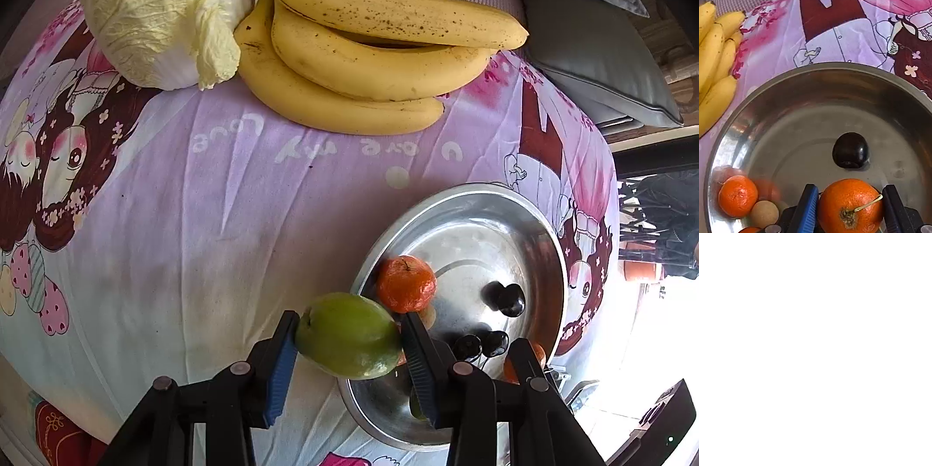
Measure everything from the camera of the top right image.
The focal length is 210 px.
How wide does the dark plum located at <850, 150> measure in m? 0.029
In this image, which is closer: the smaller mandarin located at <738, 196> or the pink cartoon-print cloth located at <861, 1>? smaller mandarin
Could you estimate how far the dark plum located at <850, 150> is from the camera in m? 0.162
Depth to the orange located at <850, 210>, please. In m, please. 0.103
